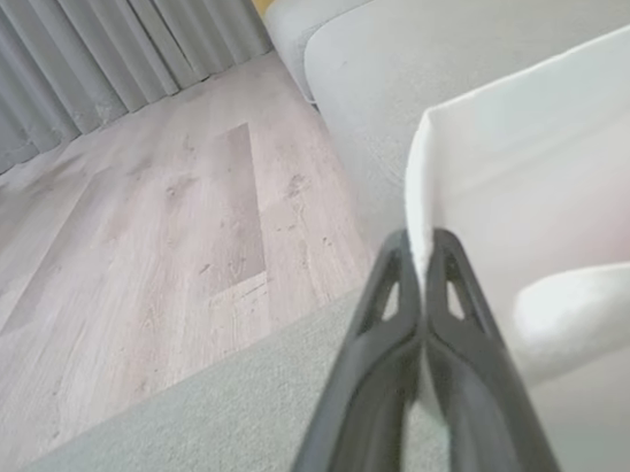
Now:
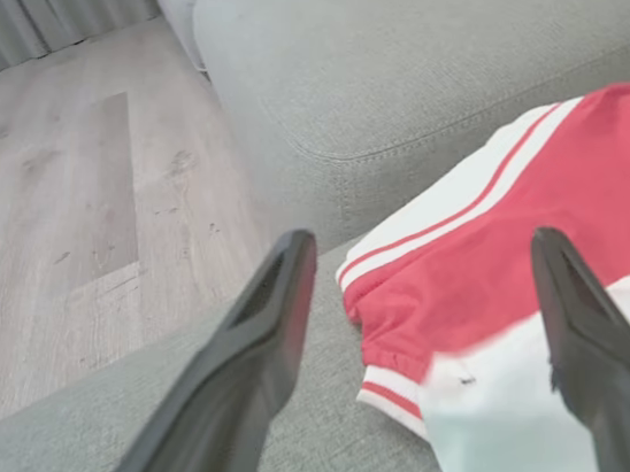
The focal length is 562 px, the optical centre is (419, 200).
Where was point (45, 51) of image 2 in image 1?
[177, 88]
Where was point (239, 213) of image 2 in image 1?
[347, 228]
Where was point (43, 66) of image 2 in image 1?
[176, 102]
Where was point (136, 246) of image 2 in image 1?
[263, 258]
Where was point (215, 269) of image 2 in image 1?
[329, 277]
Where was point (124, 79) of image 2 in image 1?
[245, 111]
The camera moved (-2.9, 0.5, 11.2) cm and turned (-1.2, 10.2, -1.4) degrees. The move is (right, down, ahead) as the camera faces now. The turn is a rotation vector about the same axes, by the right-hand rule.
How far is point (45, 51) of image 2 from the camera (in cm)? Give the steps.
Match in image 1: (177, 88)
Lens distortion: too large to triangulate
Depth by eye ≈ 293.2 cm
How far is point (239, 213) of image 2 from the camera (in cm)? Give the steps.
Match in image 1: (347, 228)
Lens distortion: small
Without the rotation = (347, 228) rotated by (1.2, -10.2, 1.4) degrees = (241, 214)
Parallax in x = 241 - 239 = 2 px, too small to triangulate
Depth by eye ≈ 107.3 cm
